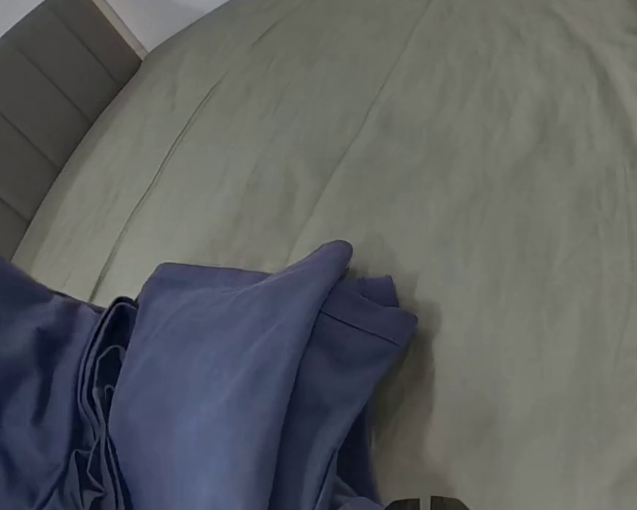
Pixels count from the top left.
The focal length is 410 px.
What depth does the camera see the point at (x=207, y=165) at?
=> roughly 40.0 centimetres
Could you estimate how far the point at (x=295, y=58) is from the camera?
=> roughly 46.0 centimetres
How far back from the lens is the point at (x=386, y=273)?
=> roughly 21.9 centimetres
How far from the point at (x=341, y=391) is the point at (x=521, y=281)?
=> roughly 9.9 centimetres
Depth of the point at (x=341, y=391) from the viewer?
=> roughly 17.7 centimetres
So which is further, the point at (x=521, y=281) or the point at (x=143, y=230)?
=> the point at (x=143, y=230)
